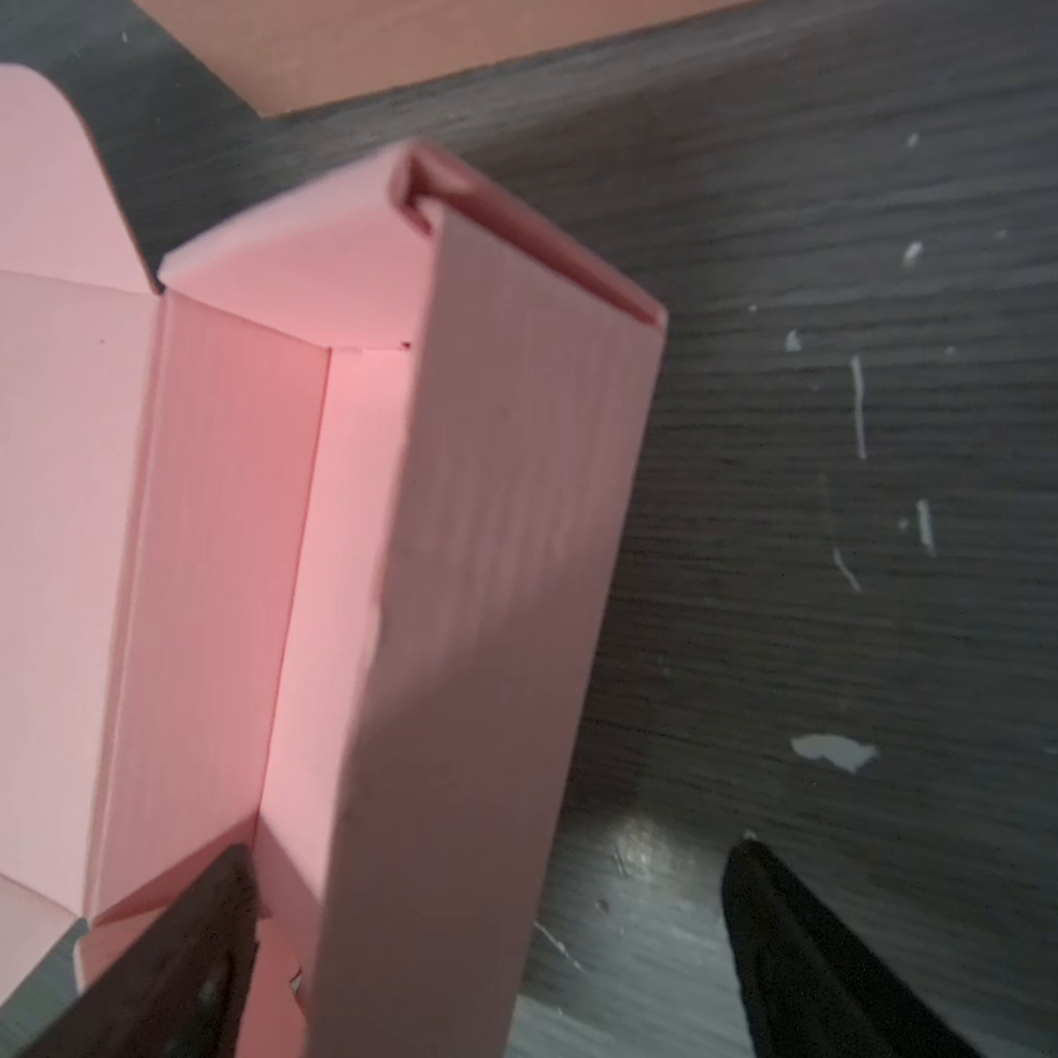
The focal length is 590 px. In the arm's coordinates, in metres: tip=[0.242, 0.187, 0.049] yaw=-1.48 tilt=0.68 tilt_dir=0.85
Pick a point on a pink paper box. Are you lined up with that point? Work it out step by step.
Pink paper box: pixel (166, 570)
Going straight down, the gripper lands at: (574, 784)
Offset right in the image ≈ -0.087 m
Offset up in the image ≈ 0.042 m
Image right, in the arm's axes = (cos(yaw), sin(yaw)) = (cos(-1.48), sin(-1.48)) = (0.091, -0.996)
Image up, in the arm's axes = (-sin(yaw), cos(yaw)) = (0.996, 0.091)
Move = offset right × image right + offset up × image up = -0.087 × (0.091, -0.996) + 0.042 × (0.996, 0.091) = (0.034, 0.090) m
New position = tip + move = (0.242, 0.187) + (0.034, 0.090) = (0.276, 0.277) m
Distance to move = √(0.034² + 0.090²) = 0.096 m
Lined up (within 0.02 m)? 0.096 ≥ 0.02, so no
